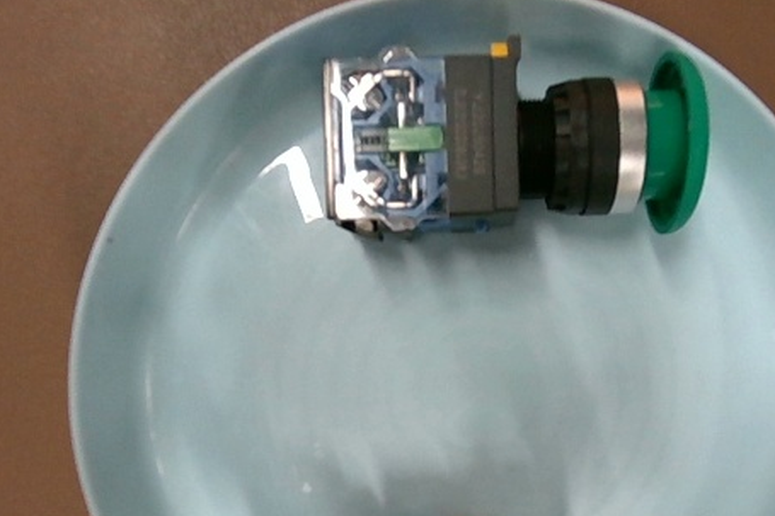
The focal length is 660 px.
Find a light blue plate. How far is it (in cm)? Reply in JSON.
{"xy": [288, 380], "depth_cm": 16.6}
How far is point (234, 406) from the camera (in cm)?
16.6
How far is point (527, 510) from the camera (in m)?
0.174
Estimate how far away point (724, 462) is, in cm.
17.4
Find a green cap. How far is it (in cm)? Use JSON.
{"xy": [678, 120], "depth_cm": 13.6}
